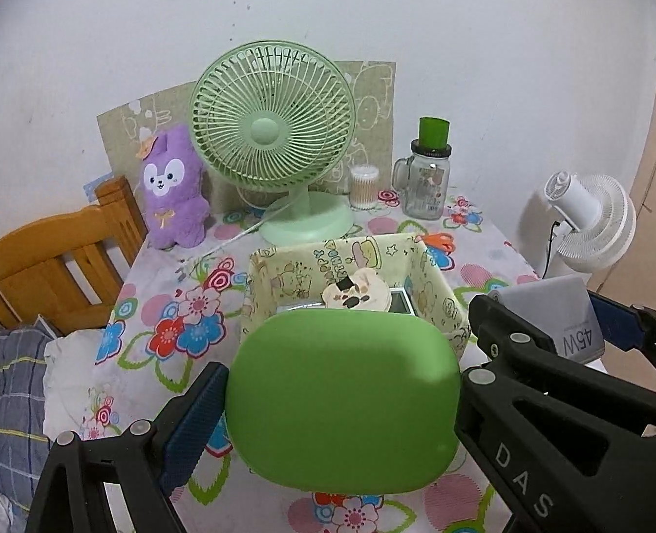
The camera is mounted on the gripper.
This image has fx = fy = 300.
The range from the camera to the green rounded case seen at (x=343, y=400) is 4 inches.
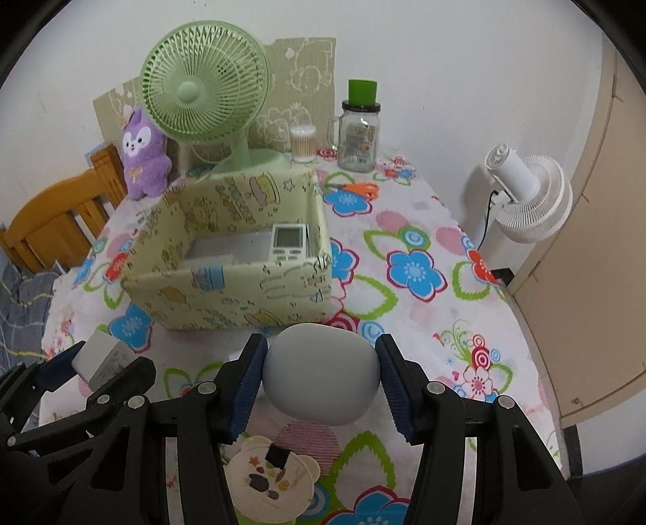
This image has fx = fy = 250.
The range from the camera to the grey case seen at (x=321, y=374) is 4 inches.
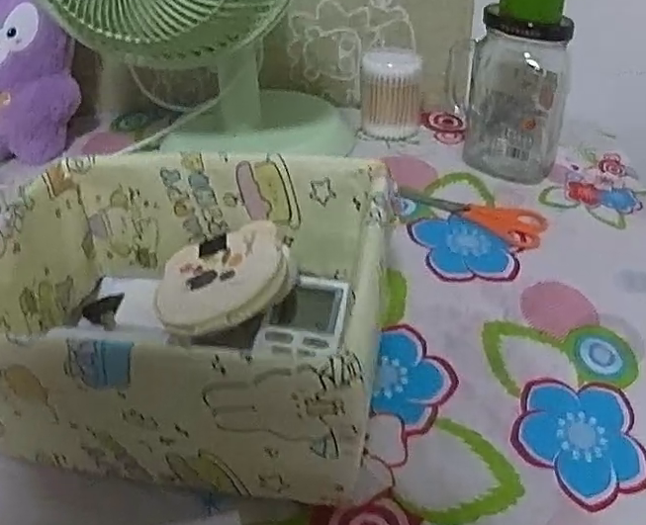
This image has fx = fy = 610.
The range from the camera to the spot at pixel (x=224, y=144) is 20 inches.
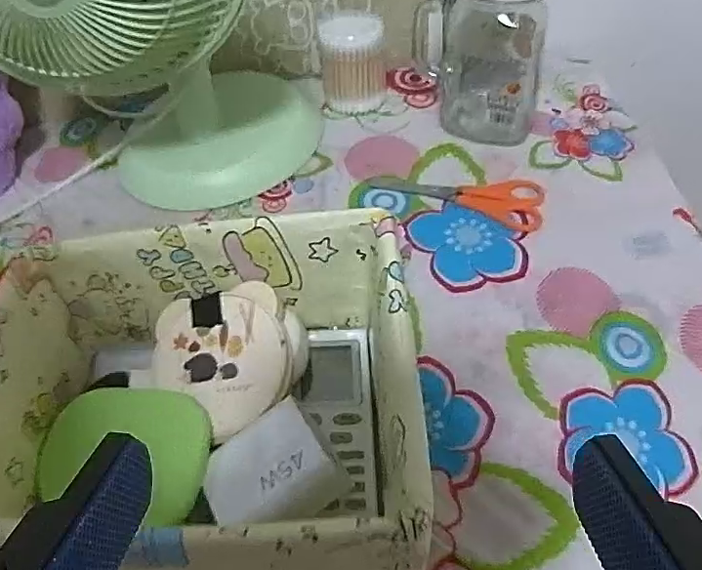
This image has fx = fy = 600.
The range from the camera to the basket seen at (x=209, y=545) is 7 inches.
